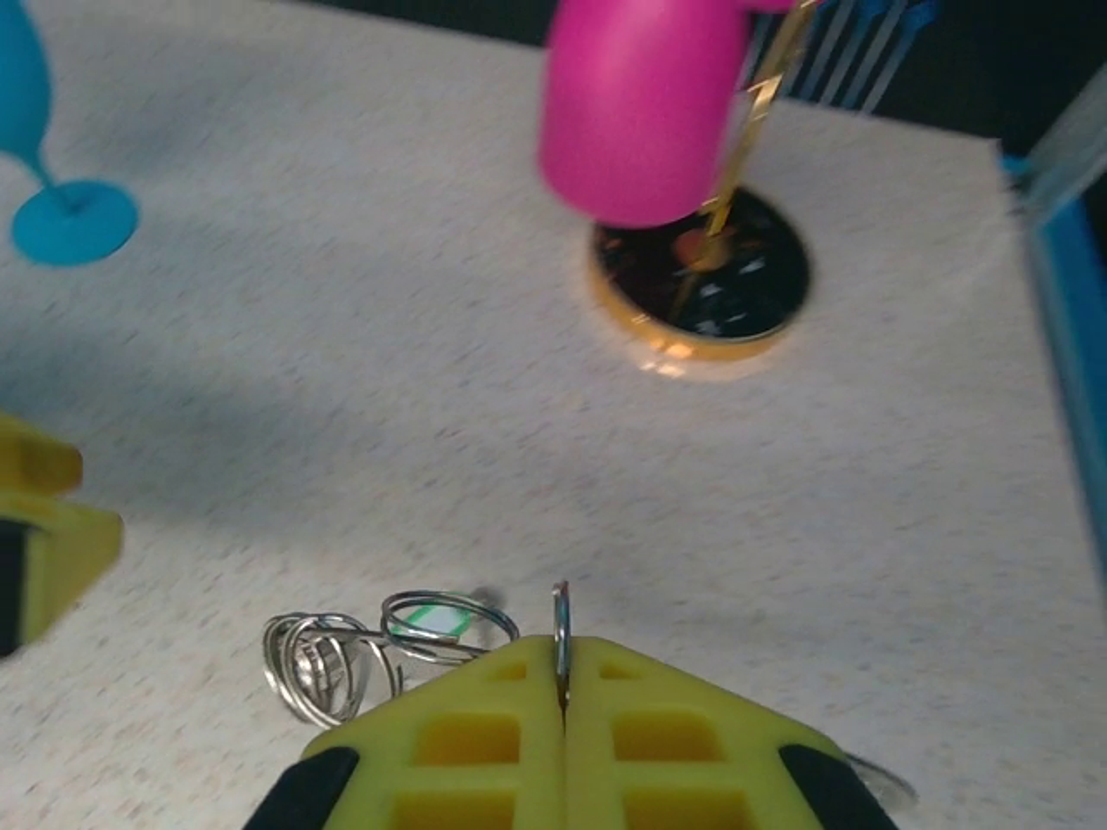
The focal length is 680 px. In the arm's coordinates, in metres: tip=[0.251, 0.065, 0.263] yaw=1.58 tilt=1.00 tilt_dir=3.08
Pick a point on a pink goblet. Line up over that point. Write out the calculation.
Pink goblet: pixel (640, 95)
Going straight down, the gripper lands at: (506, 777)
Offset right in the image ~ 0.035 m
Offset up in the image ~ 0.211 m
Image right, in the arm's axes = (cos(yaw), sin(yaw)) = (cos(1.58), sin(1.58)) = (-0.009, 1.000)
Image up, in the arm's axes = (-sin(yaw), cos(yaw)) = (-1.000, -0.009)
Move = offset right * image right + offset up * image up = 0.035 * (-0.009, 1.000) + 0.211 * (-1.000, -0.009) = (-0.211, 0.033) m
New position = tip + move = (0.251, 0.065) + (-0.211, 0.033) = (0.040, 0.098) m
Distance to move = sqrt((-0.211)**2 + 0.033**2) = 0.214 m
Lined up before the move (within 0.02 m)? 0.214 >= 0.02, so no
